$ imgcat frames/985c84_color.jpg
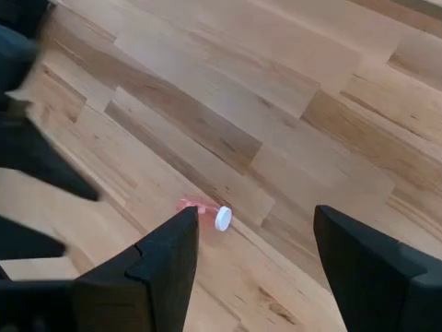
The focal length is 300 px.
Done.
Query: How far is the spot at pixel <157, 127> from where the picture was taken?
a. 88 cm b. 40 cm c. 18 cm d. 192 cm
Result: b.
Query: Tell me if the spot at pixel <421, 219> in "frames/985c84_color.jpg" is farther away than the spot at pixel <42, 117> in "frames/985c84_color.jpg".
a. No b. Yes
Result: a.
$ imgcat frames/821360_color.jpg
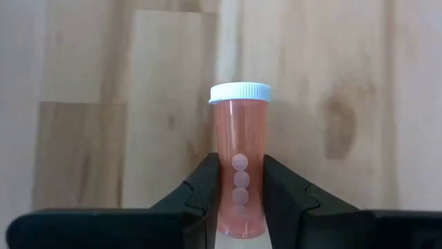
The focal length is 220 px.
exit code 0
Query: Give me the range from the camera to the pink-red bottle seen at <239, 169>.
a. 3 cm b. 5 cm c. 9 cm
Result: c.
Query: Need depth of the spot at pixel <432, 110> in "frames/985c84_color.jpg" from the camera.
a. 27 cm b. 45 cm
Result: a.
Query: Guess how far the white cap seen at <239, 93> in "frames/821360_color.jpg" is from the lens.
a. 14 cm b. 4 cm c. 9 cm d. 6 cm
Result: c.
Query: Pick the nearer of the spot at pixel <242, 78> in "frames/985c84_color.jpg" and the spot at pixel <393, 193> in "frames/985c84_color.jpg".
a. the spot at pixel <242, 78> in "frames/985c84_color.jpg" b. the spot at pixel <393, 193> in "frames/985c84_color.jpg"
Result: b.
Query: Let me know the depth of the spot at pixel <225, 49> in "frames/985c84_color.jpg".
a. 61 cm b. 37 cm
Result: b.
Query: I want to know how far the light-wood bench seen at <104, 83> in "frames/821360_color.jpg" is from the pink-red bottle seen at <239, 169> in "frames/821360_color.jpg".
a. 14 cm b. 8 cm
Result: b.
